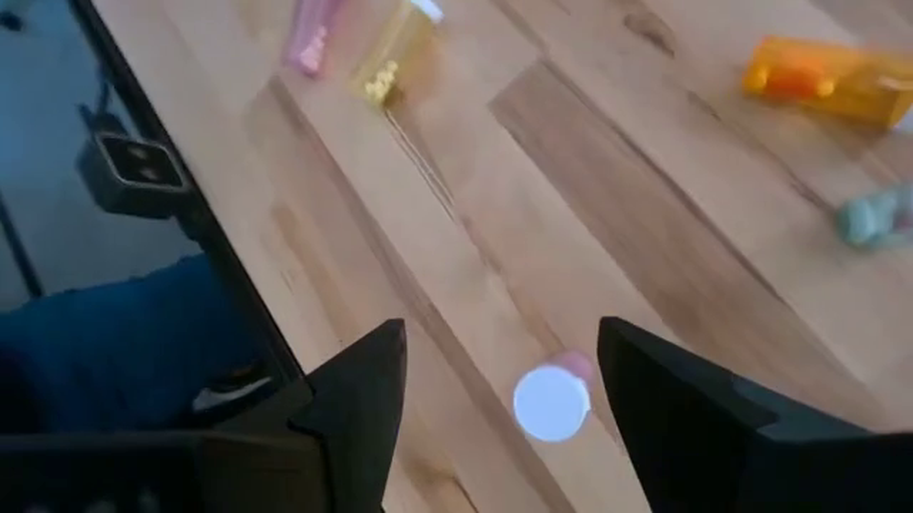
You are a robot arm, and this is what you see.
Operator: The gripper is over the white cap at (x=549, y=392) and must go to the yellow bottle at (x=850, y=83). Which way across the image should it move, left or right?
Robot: right
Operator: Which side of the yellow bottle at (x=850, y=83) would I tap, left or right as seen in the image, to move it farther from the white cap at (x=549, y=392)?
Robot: left
